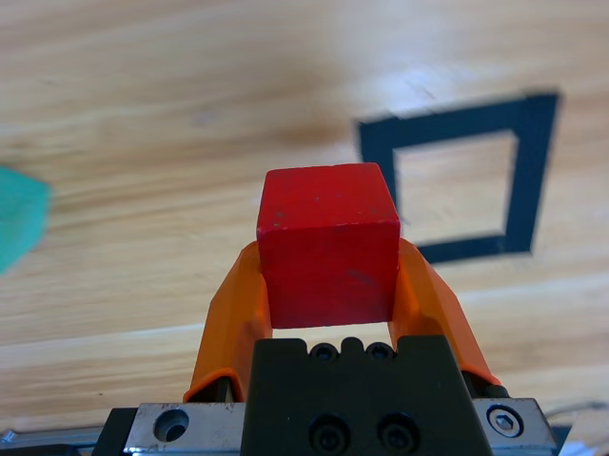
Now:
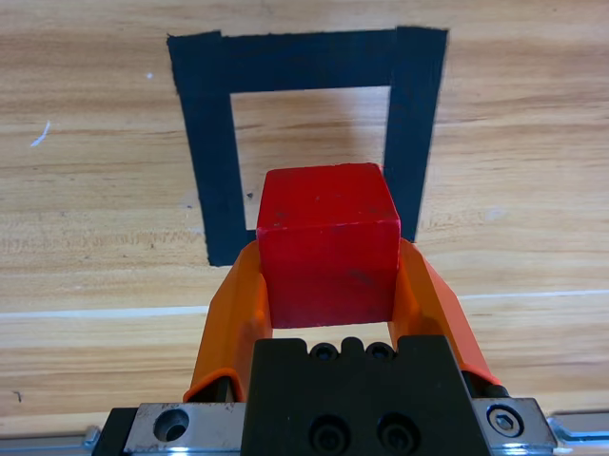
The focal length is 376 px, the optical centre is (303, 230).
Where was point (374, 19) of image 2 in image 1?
[504, 89]
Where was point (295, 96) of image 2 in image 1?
[443, 148]
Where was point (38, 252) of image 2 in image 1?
hidden
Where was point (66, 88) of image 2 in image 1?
[280, 163]
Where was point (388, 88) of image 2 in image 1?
[514, 134]
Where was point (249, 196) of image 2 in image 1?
[405, 221]
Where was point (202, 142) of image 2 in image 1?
hidden
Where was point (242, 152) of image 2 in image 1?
[401, 191]
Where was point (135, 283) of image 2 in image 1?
hidden
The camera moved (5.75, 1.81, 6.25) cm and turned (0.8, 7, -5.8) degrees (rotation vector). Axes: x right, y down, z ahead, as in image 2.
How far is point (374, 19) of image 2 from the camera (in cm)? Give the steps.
Same point in image 1: (504, 89)
Lens distortion: small
With the camera's turn undone = (504, 89) rotated by (-0.8, -7, 5.8) degrees = (459, 120)
Disparity in y = 120 - 19 = 101 px
Pixels from centre = 120 - 230 = -110 px
Depth = (focal length * move down - pixels from centre * move ahead) / disparity = (376 * 1.81 - (-110) * 6.25) / 101 = (680.56 - (-687.5)) / 101 = 1368.06 / 101 = 13.5 cm
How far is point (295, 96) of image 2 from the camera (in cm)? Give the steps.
Same point in image 1: (443, 148)
Lens distortion: small
With the camera's turn undone = (443, 148) rotated by (-0.8, -7, 5.8) degrees = (399, 168)
Disparity in x = 399 - 295 = 104 px
Pixels from centre = 399 - 303 = 96 px
Depth = (focal length * move right - pixels from centre * move ahead) / disparity = (376 * 5.75 - 96 * 6.25) / 104 = (2162 - 600) / 104 = 1562 / 104 = 15.0 cm
